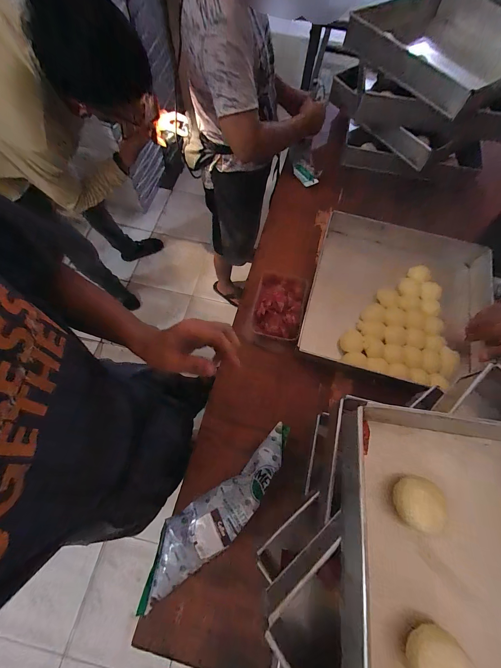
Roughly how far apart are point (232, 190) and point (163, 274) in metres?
1.037

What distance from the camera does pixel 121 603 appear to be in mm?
1057

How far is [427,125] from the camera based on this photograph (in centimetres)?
66.9

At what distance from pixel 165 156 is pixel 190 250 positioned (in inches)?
26.62

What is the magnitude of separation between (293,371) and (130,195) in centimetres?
190.4

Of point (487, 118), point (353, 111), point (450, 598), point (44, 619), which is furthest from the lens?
point (44, 619)

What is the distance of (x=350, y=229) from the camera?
746 mm

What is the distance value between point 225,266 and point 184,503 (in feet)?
4.578

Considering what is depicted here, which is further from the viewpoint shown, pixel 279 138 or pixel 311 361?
pixel 279 138

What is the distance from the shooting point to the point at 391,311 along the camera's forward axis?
64.2 cm

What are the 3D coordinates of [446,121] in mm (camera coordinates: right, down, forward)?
(485, -526, 661)

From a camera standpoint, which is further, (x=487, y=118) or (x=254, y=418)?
(x=487, y=118)

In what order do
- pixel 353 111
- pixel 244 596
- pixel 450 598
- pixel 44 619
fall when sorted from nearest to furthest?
pixel 450 598 < pixel 244 596 < pixel 353 111 < pixel 44 619

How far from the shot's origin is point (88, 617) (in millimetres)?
1030

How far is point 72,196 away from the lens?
0.761m

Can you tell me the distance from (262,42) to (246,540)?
1159mm

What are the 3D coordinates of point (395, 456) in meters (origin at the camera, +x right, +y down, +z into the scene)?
(0.171, 0.145, 0.315)

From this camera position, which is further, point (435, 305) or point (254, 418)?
point (435, 305)

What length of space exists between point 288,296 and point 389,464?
0.412 meters

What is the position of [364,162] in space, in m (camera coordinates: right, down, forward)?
(0.358, -0.540, 0.838)

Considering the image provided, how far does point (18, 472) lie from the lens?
8.75 inches

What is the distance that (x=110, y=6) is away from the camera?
1.785 ft

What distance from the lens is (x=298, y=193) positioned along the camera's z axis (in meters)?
0.842
